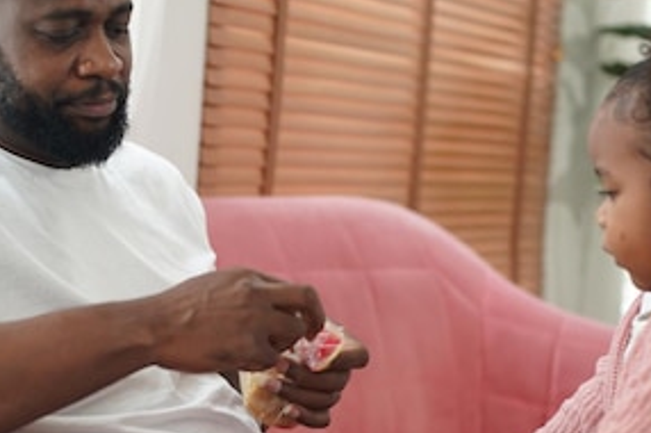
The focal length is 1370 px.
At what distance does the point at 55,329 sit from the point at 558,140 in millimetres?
3076

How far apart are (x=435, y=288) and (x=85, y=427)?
47.1 inches

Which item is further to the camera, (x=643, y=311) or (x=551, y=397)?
(x=551, y=397)

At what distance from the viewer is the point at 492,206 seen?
3.75m

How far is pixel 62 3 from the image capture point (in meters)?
1.54

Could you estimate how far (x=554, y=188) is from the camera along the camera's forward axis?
13.6ft

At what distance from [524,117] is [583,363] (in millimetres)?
1612

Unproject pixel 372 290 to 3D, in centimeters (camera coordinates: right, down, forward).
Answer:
(8, 13, 235)

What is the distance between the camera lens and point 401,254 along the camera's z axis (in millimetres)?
2476

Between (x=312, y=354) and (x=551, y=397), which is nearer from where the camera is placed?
(x=312, y=354)

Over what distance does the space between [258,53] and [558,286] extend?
1.85 m

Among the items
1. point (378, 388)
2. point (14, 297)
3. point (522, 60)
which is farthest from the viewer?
point (522, 60)

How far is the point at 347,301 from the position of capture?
2291mm

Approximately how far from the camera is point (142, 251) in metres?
1.61

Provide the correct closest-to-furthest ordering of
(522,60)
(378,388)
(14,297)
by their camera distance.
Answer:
(14,297) < (378,388) < (522,60)

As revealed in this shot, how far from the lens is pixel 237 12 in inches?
103

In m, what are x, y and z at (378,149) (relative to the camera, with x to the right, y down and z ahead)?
(0.12, -0.15, 3.13)

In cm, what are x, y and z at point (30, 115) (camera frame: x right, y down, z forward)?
(-33, -11, 154)

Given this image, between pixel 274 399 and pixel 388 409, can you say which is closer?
pixel 274 399

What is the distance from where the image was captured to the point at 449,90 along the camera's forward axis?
11.3 ft

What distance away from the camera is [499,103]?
3724mm

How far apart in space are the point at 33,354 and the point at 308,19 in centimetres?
166

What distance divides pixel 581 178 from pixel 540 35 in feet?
1.84
